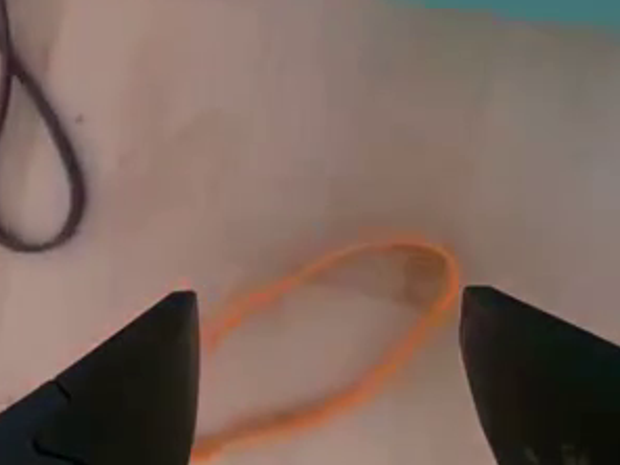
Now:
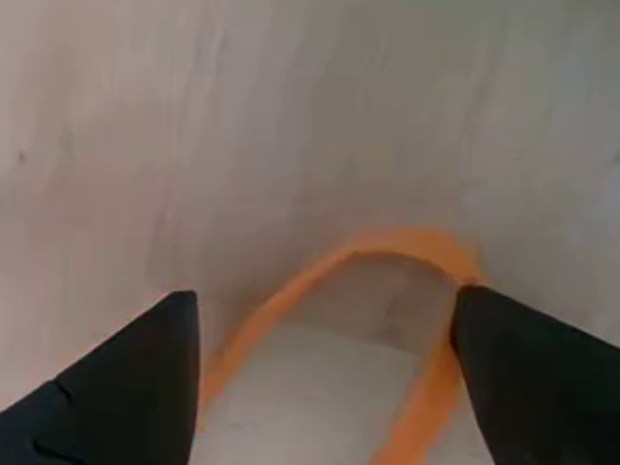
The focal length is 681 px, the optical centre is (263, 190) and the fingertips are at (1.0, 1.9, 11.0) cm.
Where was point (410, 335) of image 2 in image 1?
[418, 297]
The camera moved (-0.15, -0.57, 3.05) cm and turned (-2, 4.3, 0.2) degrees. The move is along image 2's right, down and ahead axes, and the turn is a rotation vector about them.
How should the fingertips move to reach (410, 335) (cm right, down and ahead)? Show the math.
Same point in image 1: (418, 297)
Lens distortion: small
With the camera's turn undone = (418, 297) rotated by (2, -4.3, -0.2) degrees = (365, 271)
Disparity in y = 271 - 335 = -64 px
Pixels from centre = 271 - 190 = 81 px
Depth = (focal length · move down - pixels from centre · move ahead) / disparity = (681 · (-0.57) - 81 · 3.05) / (-64) = (-388.17 - 247.05) / (-64) = -635.22 / (-64) = 9.9 cm
Right of the camera = (x - centre x) · depth / focal length = (410 - 263) · 9.9 / 681 = 2.1 cm
Down from the camera = (y - centre y) · depth / focal length = (335 - 190) · 9.9 / 681 = 2.1 cm
Offset = (right, down, depth) - fingertips = (2.1, 2.1, 9.9) - (1.0, 1.9, 11.0) = (1.1, 0.2, -1.1) cm
Between the fingers? yes
